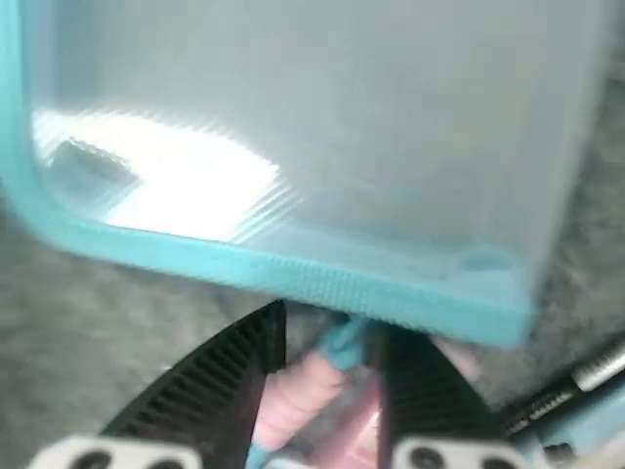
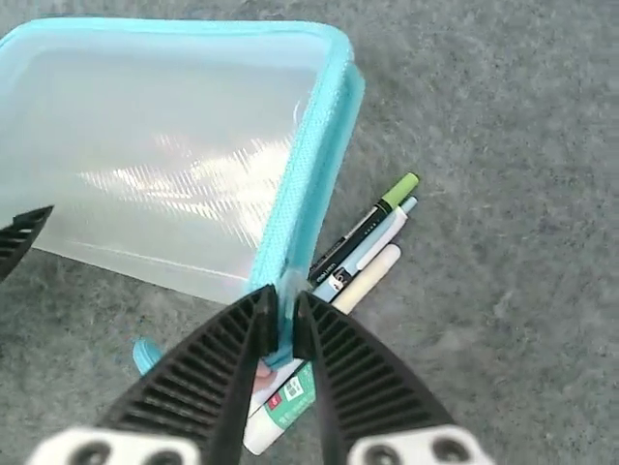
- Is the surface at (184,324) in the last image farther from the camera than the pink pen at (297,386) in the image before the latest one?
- Yes.
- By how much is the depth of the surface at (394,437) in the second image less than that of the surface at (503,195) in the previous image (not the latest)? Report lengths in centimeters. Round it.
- 4 centimeters.
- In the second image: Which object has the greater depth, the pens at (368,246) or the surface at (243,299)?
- The pens at (368,246).
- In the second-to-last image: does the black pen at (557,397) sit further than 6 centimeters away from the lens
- Yes.
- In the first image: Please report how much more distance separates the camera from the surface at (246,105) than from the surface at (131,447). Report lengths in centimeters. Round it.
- 4 centimeters.
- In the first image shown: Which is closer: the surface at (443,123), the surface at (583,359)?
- The surface at (443,123).
